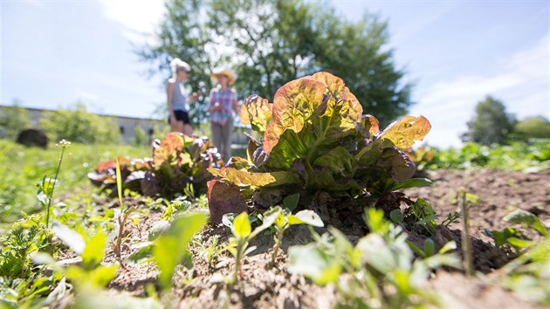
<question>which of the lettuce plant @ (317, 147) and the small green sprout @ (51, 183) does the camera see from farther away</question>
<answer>The small green sprout.</answer>
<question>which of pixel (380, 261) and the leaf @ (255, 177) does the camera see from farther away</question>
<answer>The leaf @ (255, 177).</answer>
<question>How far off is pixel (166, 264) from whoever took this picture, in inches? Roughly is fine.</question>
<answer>Approx. 8 in.</answer>
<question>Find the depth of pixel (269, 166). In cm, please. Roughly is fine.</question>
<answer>Approx. 47 cm.</answer>
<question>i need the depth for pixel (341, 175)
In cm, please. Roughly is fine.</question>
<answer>Approx. 45 cm.</answer>
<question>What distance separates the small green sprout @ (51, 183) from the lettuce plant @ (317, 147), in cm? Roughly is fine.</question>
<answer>Approx. 40 cm.</answer>
